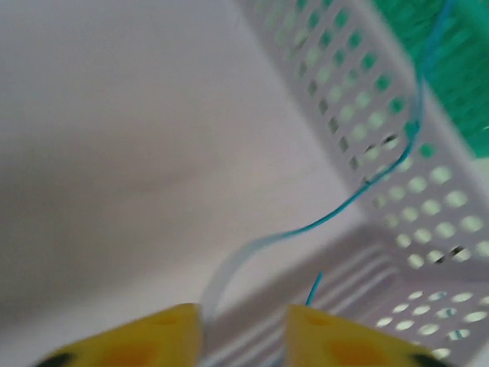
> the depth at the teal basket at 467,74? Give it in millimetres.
187
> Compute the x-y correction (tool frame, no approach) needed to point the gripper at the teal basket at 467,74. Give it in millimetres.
right 131 / up 54
